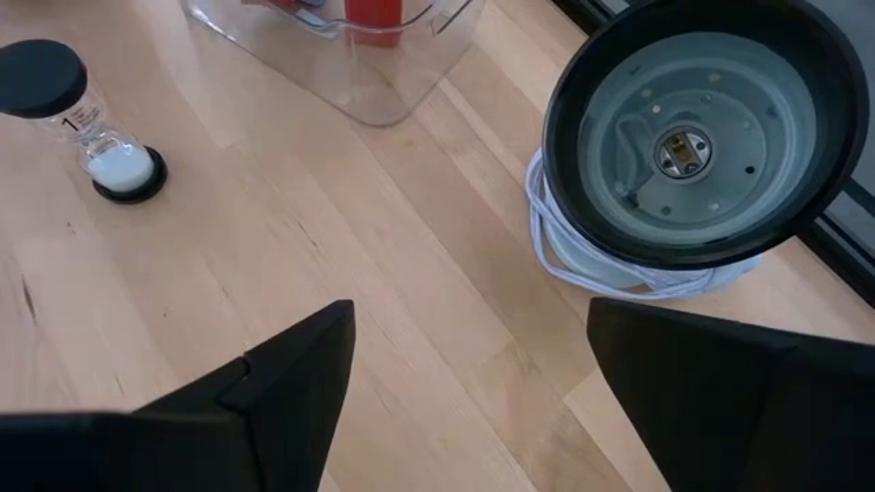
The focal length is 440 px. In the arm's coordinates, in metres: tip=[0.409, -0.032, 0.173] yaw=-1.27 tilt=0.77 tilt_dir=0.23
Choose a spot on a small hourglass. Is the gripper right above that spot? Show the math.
Small hourglass: pixel (47, 96)
Spot straight below the gripper: (434, 392)
Gap right in the image: about -0.200 m
Gap up in the image: about 0.129 m
Image right, in the arm's axes = (cos(yaw), sin(yaw)) = (cos(-1.27), sin(-1.27)) = (0.296, -0.955)
Image up, in the arm's axes = (-sin(yaw), cos(yaw)) = (0.955, 0.296)
Move = gap right * image right + gap up * image up = -0.200 * (0.296, -0.955) + 0.129 * (0.955, 0.296) = (0.064, 0.229) m
New position = tip + move = (0.409, -0.032) + (0.064, 0.229) = (0.473, 0.197) m
Distance to move = sqrt(0.064^2 + 0.229^2) = 0.238 m
Lined up (within 0.02 m)? 0.238 >= 0.02, so no
